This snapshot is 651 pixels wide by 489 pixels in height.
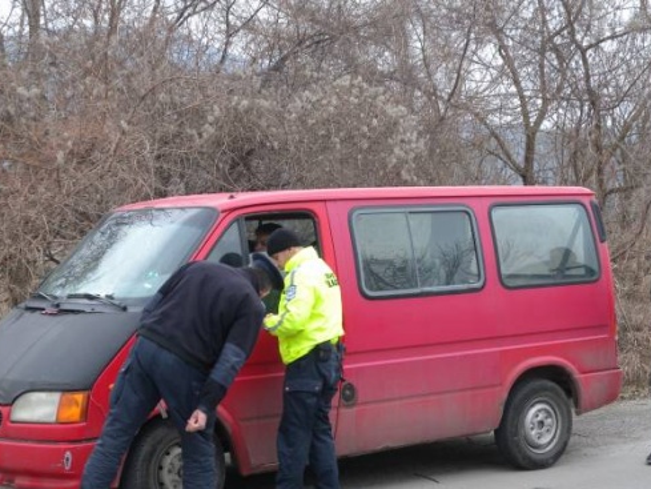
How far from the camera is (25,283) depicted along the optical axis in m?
8.41

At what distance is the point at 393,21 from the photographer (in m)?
13.5

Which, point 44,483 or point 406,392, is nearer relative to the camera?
point 44,483

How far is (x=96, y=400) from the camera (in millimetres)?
5521

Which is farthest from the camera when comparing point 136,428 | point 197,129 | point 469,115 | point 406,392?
point 469,115

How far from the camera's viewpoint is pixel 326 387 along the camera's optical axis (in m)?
5.90

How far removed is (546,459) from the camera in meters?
7.31

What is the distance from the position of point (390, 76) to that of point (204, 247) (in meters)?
7.86

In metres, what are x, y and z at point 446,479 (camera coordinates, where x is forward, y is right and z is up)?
(7.08, 0.85, -1.64)

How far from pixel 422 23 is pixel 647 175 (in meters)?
3.74

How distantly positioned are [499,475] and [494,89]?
27.0 feet

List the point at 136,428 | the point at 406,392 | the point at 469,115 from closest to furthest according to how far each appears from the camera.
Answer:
1. the point at 136,428
2. the point at 406,392
3. the point at 469,115

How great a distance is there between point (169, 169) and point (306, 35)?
357cm

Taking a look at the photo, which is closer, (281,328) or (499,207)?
(281,328)

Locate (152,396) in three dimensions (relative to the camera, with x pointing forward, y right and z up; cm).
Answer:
(528, -89, -78)

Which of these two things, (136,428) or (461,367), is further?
(461,367)

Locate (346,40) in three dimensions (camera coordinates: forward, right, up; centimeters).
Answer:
(1320, 28, 265)

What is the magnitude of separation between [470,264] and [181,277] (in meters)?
2.36

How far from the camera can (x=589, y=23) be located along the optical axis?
14.1m

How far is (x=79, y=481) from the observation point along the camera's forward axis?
5.47 metres

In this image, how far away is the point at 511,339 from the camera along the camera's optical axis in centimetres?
702

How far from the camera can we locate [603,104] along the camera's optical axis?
1412 cm

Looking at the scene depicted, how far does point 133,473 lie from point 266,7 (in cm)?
860
